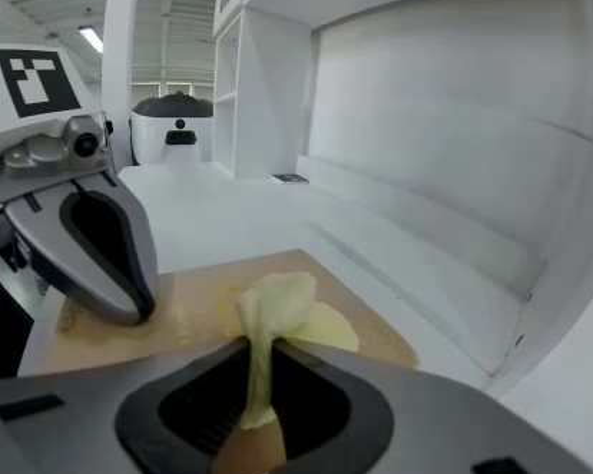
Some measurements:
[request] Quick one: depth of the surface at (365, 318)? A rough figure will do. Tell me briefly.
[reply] Roughly 16 cm from the viewpoint.
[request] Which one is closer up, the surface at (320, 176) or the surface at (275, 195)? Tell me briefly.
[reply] The surface at (275, 195) is nearer.
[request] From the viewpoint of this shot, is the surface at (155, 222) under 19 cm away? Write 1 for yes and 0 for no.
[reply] 0
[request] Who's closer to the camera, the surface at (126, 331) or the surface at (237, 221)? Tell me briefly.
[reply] The surface at (126, 331) is nearer.
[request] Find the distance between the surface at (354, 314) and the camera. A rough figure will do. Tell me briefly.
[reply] Roughly 16 cm.
